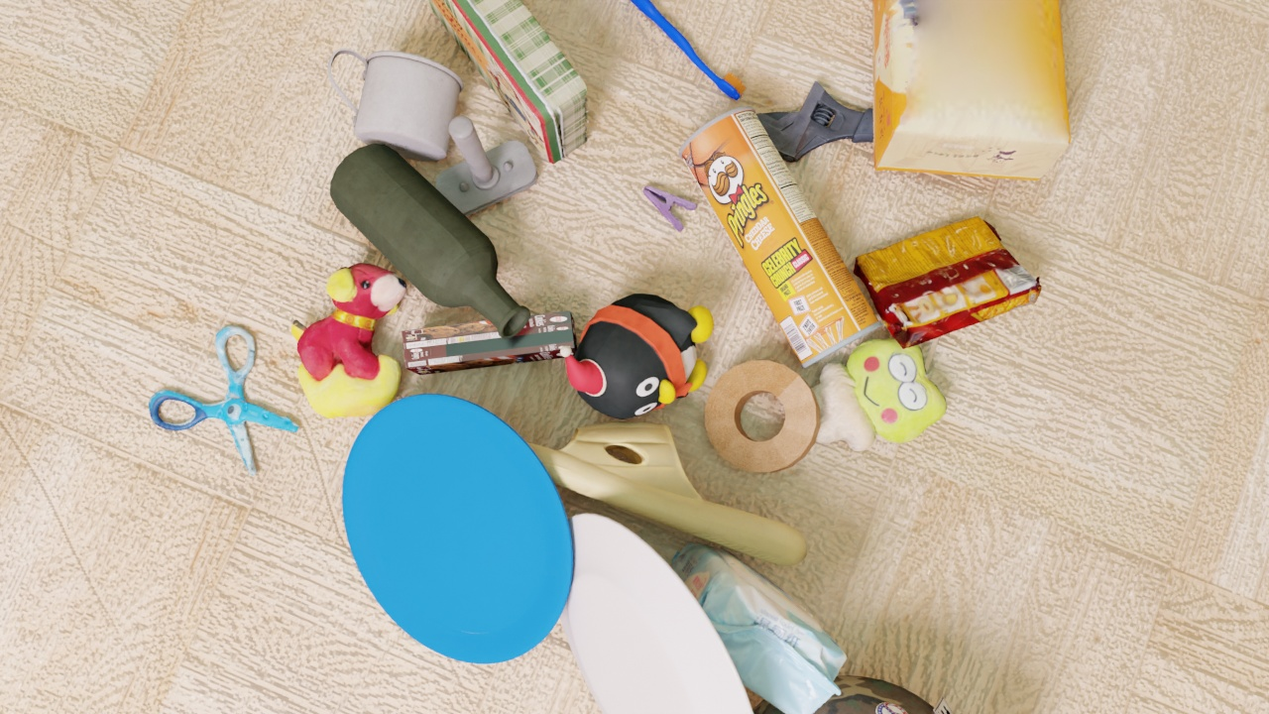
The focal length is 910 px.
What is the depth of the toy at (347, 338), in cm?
78.0
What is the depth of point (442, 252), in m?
0.722
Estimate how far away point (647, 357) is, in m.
0.694
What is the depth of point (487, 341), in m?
0.763
